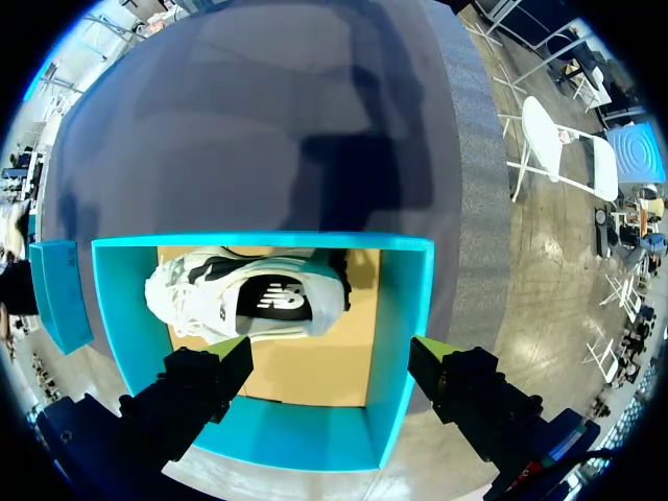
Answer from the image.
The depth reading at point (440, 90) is 25.6 centimetres.
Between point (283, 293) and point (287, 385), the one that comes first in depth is point (283, 293).
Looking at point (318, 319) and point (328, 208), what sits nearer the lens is point (318, 319).
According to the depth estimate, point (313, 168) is 27.4 centimetres from the camera.
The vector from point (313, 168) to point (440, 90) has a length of 26.1 centimetres.
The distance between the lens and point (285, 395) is 31.1 centimetres.
